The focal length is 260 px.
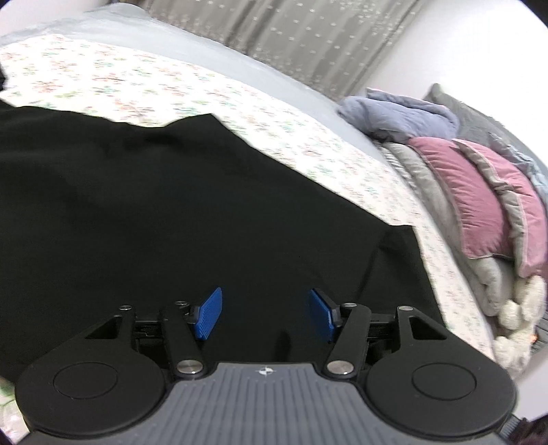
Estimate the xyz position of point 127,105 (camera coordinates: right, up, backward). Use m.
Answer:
(-0.168, 0.159, -0.249)

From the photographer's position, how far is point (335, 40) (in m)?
1.67

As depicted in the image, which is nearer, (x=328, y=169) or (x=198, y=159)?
(x=198, y=159)

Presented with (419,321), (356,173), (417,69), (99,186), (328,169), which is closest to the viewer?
(419,321)

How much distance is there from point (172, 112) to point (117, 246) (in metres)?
0.23

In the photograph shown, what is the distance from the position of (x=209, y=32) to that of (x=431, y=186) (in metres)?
1.97

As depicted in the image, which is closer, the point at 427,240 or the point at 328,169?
the point at 328,169

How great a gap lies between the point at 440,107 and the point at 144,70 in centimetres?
144.2

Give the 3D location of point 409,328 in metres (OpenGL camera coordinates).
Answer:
(0.048, -0.031, -0.072)

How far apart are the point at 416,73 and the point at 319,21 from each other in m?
0.91

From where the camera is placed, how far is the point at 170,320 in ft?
0.28

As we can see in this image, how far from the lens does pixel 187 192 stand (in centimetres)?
19.2

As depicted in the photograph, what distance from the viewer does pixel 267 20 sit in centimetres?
151.8

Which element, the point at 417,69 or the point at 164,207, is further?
the point at 417,69

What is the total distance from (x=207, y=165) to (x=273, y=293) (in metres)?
0.13

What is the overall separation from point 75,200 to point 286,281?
0.16 m

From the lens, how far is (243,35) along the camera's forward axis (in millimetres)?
1579

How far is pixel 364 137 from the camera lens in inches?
36.34

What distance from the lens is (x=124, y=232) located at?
0.468 feet

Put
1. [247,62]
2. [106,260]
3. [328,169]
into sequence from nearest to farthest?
[106,260] → [328,169] → [247,62]

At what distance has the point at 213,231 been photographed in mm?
186

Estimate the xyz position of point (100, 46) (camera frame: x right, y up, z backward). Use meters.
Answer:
(-0.341, 0.391, -0.332)

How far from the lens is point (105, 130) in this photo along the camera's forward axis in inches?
7.04
